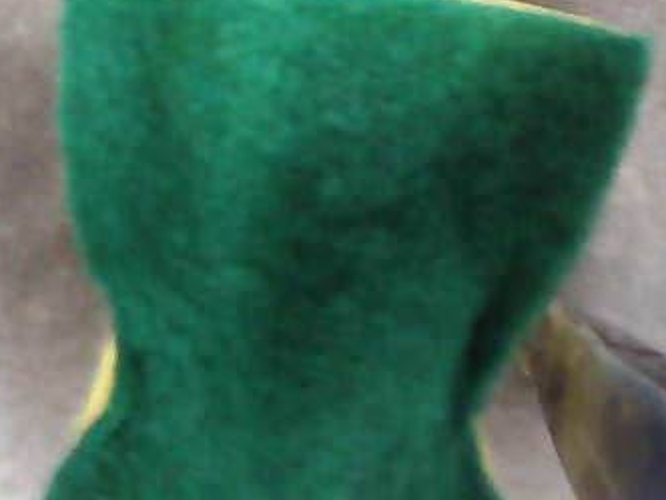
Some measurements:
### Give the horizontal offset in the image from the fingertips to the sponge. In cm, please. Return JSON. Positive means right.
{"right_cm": 1.3}

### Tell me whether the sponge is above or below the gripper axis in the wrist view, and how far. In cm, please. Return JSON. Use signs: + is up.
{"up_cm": 3.2}

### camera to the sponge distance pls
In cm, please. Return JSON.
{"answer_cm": 10.3}

